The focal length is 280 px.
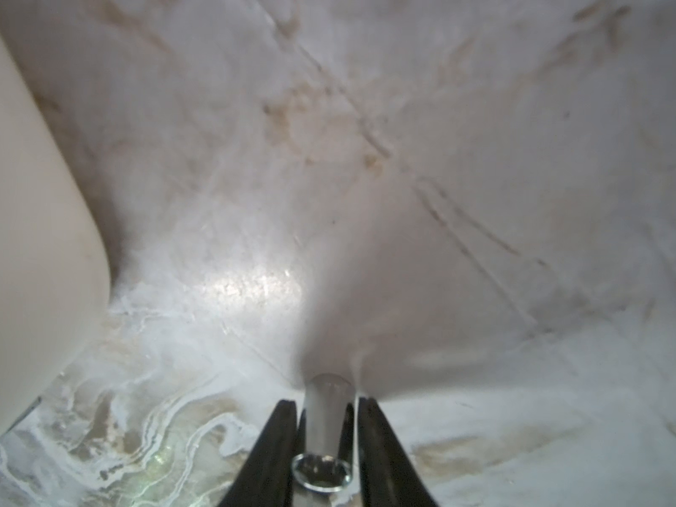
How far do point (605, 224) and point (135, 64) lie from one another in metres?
0.111

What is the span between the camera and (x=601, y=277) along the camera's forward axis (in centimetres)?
7.3

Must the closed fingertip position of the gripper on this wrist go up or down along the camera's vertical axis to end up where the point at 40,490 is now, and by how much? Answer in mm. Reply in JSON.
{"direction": "down", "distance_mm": 84}

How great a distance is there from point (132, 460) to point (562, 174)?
0.203 metres

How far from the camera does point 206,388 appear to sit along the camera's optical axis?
0.352 ft

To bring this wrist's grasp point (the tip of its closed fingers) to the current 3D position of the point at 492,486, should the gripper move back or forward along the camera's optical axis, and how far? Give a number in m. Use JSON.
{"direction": "forward", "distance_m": 0.020}

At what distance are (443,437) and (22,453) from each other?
0.216 meters

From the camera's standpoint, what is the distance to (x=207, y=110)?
0.064 metres

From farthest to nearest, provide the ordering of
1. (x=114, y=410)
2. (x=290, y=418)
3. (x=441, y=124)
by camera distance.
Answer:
1. (x=114, y=410)
2. (x=290, y=418)
3. (x=441, y=124)

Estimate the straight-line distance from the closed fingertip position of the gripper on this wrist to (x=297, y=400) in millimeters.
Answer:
16

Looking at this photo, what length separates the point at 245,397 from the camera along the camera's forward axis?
10.8 centimetres

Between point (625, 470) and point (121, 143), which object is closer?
point (121, 143)

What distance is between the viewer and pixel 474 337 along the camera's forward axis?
8.5 centimetres

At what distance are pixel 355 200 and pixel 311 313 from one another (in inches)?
1.41

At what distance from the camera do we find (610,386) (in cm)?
8.8

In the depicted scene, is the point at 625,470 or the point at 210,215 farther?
the point at 625,470

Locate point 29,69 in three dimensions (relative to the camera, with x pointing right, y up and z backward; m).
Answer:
(-0.071, 0.039, -0.062)

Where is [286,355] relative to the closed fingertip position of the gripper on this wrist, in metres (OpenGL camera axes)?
(-0.015, 0.018, 0.000)

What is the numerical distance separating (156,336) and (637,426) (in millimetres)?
160

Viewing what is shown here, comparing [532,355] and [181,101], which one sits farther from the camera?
[532,355]

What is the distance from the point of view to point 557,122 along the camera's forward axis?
5.9 centimetres

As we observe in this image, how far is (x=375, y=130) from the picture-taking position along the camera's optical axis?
0.206 ft

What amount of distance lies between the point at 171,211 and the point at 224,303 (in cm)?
3.0

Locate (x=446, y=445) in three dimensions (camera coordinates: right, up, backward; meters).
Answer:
(0.040, -0.067, -0.108)

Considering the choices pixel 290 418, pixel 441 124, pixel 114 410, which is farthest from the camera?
pixel 114 410

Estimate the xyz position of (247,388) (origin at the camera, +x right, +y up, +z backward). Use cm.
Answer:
(-3.4, -4.7, -10.5)

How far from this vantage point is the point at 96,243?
2.84 inches
